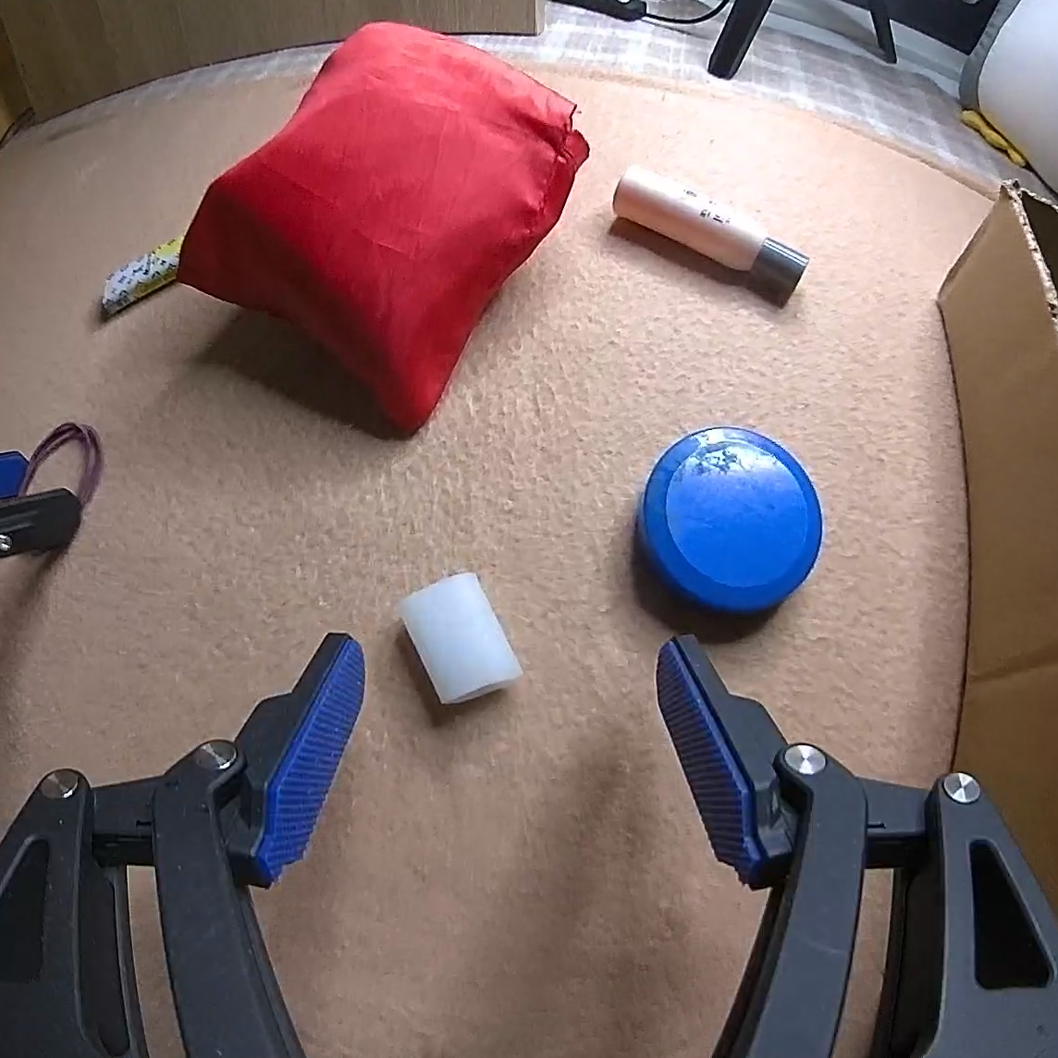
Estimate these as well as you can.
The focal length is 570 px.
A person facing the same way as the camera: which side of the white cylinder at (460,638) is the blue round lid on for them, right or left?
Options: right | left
right

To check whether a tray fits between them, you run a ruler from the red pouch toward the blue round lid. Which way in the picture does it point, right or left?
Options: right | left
right

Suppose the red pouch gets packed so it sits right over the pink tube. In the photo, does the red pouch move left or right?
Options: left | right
right

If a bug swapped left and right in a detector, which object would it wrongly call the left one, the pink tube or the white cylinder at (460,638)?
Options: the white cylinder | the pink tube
the pink tube

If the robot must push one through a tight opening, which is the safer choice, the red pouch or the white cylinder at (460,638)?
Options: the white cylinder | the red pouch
the white cylinder

